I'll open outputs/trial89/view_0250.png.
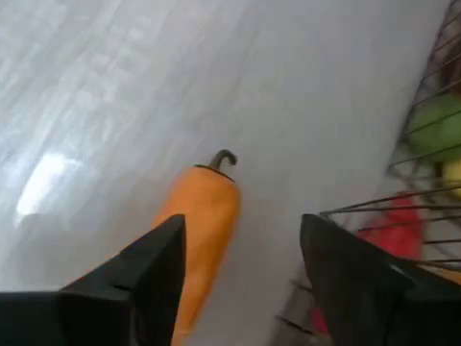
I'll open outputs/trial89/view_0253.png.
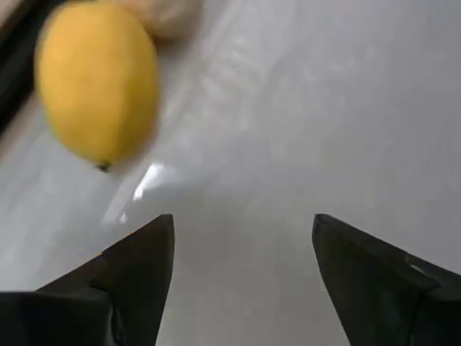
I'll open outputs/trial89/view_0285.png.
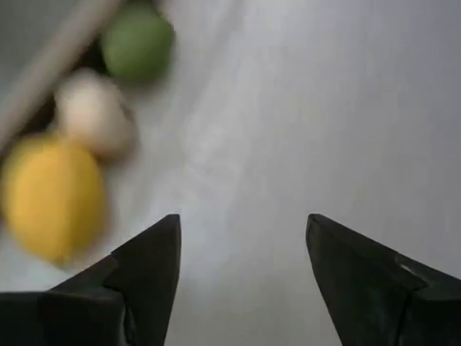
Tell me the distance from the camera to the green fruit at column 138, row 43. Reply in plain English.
Estimated at 19.9 cm.
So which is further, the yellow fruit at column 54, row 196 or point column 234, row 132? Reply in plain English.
Point column 234, row 132 is more distant.
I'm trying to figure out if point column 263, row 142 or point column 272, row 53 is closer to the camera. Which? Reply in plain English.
Point column 263, row 142, I think.
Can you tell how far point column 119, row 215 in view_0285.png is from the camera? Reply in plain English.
About 19.1 cm from the camera.
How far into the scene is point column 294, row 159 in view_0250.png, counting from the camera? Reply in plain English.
Maybe 21.9 cm.
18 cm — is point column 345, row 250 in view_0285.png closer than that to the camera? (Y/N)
Y.
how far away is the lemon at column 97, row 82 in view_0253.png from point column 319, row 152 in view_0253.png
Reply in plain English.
My estimate is 12.2 cm.
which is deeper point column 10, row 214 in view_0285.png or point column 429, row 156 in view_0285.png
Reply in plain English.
Point column 429, row 156 in view_0285.png, by depth.
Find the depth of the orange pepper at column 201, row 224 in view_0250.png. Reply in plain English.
15.6 cm, roughly.
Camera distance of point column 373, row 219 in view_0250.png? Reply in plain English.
It's about 24.1 cm away.
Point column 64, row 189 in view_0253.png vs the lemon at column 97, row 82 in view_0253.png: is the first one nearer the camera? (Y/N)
N.
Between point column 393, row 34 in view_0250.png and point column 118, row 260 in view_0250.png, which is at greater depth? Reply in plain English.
I think point column 393, row 34 in view_0250.png.
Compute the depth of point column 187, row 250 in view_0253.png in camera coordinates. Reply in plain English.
Approximately 15.9 cm.
